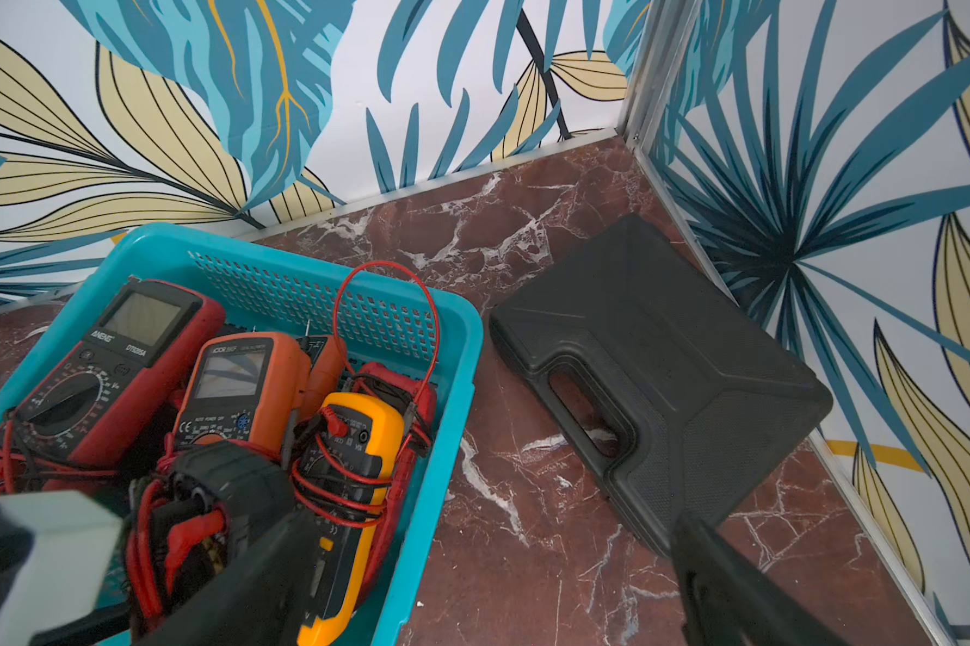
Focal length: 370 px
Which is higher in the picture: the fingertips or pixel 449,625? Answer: The fingertips
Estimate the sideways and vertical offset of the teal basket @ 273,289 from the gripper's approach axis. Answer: Left: 21.0 cm / down: 4.4 cm
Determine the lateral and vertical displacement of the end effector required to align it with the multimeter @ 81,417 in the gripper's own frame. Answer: Left: 29.2 cm / down: 8.6 cm
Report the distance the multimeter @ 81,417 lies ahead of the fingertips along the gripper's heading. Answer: Roughly 14.0 cm
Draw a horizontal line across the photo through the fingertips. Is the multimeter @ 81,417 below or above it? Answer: Above
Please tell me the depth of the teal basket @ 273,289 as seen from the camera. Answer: Roughly 35.5 cm
